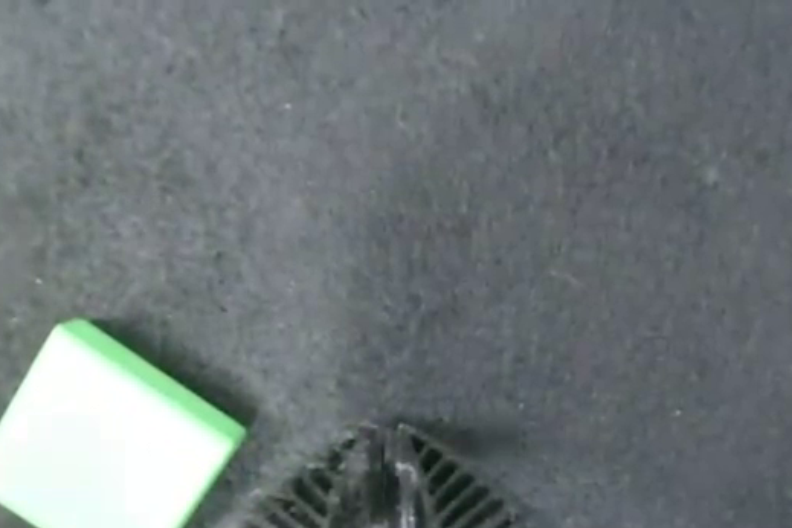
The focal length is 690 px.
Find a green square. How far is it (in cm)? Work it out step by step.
Location: (107, 452)
Edges: (15, 393), (193, 512)
Apparent size = √((193 − 15)² + (512 − 393)²) = 214 px
Physical size ≈ 3.6 cm
Depth = focal length × physical size / apparent size = 690 × 3.6 / 214 = 11.6 cm
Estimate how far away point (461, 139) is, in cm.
11.3
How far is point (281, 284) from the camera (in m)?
0.119
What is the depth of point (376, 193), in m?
0.115
